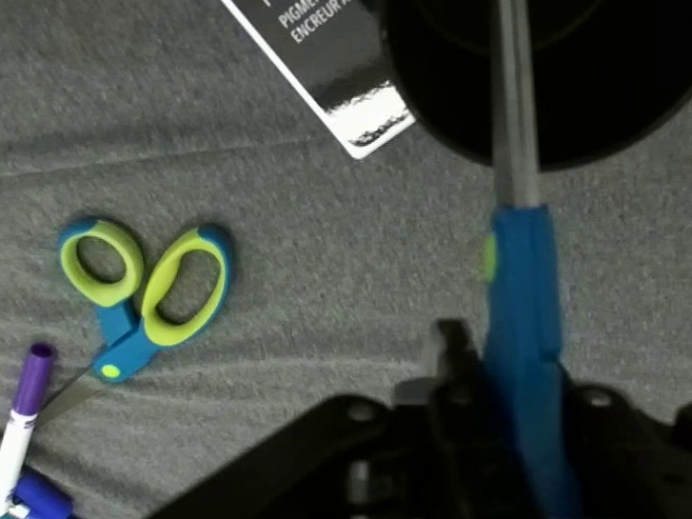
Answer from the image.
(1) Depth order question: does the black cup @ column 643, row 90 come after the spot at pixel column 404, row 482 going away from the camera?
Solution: yes
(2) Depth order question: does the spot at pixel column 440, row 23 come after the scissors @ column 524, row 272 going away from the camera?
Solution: yes
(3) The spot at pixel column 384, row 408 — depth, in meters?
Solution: 0.120 m
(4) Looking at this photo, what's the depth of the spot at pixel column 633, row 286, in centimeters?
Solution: 36.5 cm
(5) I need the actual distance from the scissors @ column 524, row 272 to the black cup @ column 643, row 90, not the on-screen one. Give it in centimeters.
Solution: 8.8 cm
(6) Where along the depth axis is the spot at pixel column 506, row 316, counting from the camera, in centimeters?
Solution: 13.9 cm
